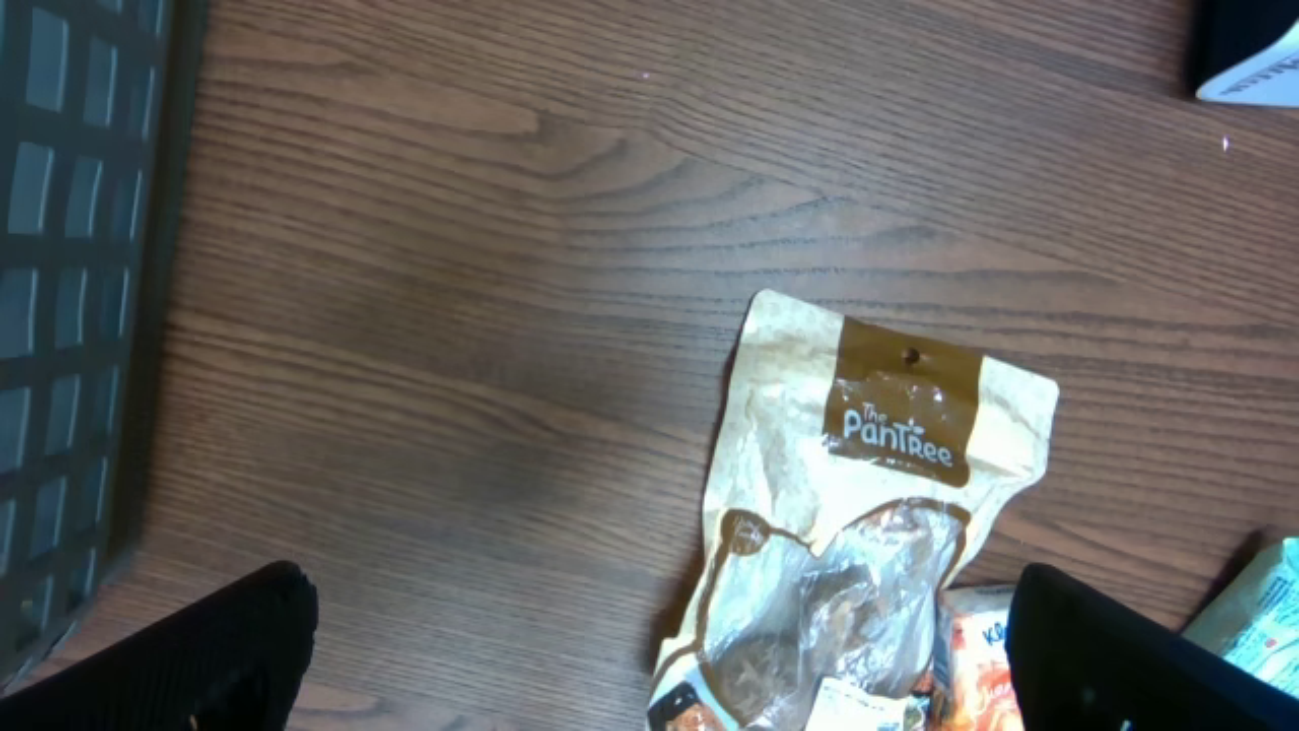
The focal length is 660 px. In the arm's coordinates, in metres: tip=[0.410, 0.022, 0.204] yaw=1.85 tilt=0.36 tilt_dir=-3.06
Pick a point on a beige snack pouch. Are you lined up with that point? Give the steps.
Beige snack pouch: at (885, 433)
Going straight down, the gripper lands at: (618, 394)
Gap right in the image: about 0.116 m
Gap up in the image: about -0.013 m
Image right, in the arm's axes = (cos(yaw), sin(yaw)) = (cos(1.85), sin(1.85)) = (-0.276, 0.961)
Image up, in the arm's axes = (-sin(yaw), cos(yaw)) = (-0.961, -0.276)
Move = gap right * image right + gap up * image up = 0.116 * (-0.276, 0.961) + (-0.013) * (-0.961, -0.276) = (-0.020, 0.115) m
Target = tip + move = (0.410, 0.022) + (-0.020, 0.115) = (0.390, 0.137) m
Length of the move = sqrt((-0.020)^2 + 0.115^2) = 0.117 m
Lined up (within 0.02 m)? 0.117 >= 0.02, so no
